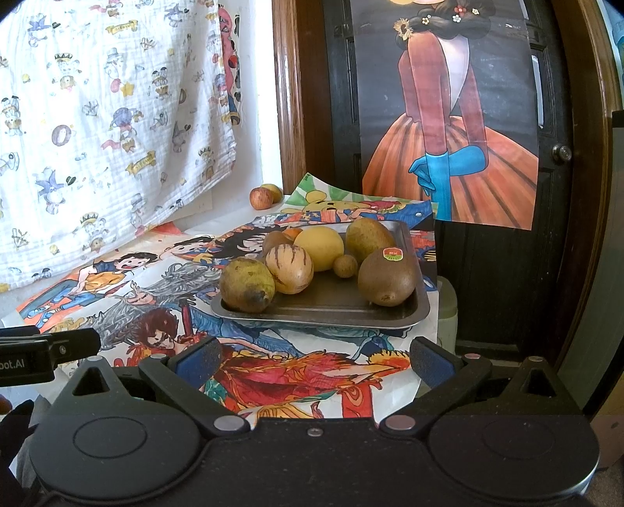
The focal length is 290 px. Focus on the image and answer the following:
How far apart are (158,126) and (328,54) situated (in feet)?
2.231

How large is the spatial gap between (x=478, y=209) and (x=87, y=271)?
1.024 m

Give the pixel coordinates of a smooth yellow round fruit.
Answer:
(320, 248)

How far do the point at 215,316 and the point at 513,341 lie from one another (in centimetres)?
112.0

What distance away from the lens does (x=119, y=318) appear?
10.01 inches

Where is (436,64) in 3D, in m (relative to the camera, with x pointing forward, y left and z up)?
(0.680, -0.376, 0.636)

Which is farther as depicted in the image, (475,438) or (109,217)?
(109,217)

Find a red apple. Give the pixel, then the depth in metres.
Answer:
(260, 198), 0.718 metres

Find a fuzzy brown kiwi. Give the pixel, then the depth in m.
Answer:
(387, 278), 0.247 m

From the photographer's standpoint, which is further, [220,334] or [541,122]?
[541,122]

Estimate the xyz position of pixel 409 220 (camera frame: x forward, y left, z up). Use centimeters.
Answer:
(47.5, -16.1, 8.2)

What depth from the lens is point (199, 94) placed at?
53.3 centimetres

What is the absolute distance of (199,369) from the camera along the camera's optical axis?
0.103 metres

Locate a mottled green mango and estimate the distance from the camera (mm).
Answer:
[247,285], 245 mm

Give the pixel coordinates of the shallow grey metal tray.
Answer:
(324, 312)

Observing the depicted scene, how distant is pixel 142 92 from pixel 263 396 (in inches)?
21.14

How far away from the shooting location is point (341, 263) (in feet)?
1.074

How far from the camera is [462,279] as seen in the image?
0.930m

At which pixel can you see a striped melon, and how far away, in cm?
(289, 268), 28.4 cm

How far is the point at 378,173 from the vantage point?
91.2 centimetres

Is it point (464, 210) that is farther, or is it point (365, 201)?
point (464, 210)

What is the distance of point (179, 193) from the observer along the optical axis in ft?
1.782

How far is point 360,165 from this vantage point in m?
0.926
